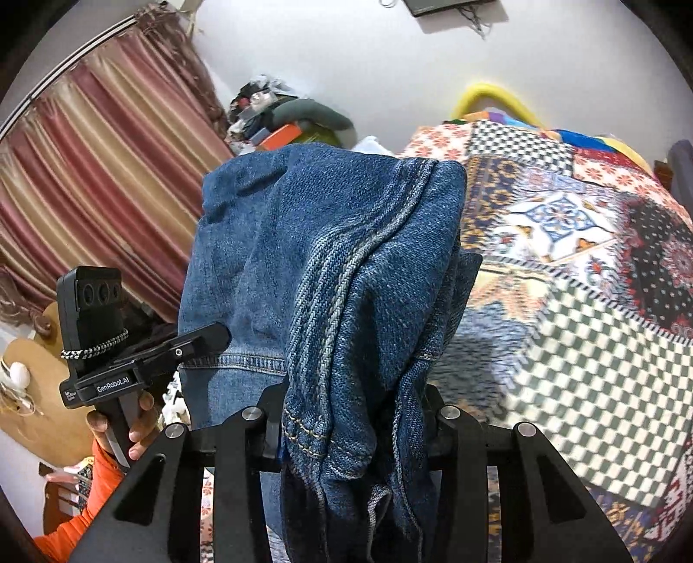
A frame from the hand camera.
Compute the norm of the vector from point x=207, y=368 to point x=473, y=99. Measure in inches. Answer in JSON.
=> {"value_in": 57.3}
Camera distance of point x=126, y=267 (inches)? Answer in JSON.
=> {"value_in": 50.5}
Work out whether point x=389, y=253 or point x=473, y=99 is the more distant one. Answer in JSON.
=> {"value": "point x=473, y=99"}
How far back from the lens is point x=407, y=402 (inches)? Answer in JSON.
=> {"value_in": 2.8}
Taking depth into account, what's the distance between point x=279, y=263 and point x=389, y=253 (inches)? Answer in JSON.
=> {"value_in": 2.4}
